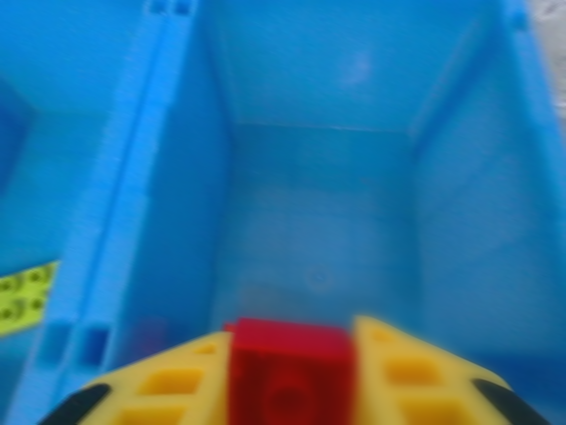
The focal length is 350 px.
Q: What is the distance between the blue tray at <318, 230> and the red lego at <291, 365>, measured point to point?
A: 15.2 cm
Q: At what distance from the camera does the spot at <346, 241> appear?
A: 21.9 cm
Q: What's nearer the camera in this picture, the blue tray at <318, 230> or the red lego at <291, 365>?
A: The red lego
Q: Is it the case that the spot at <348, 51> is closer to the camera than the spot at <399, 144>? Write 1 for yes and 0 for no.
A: 1
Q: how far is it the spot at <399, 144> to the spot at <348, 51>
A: 8.4 cm
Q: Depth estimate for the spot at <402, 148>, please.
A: 24.2 cm
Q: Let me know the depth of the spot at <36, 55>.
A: 20.4 cm
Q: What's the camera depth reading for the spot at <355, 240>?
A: 21.9 cm
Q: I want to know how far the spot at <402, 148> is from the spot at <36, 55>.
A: 23.9 cm
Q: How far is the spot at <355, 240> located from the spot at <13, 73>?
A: 24.2 cm
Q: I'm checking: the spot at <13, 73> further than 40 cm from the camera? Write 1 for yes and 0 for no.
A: 0
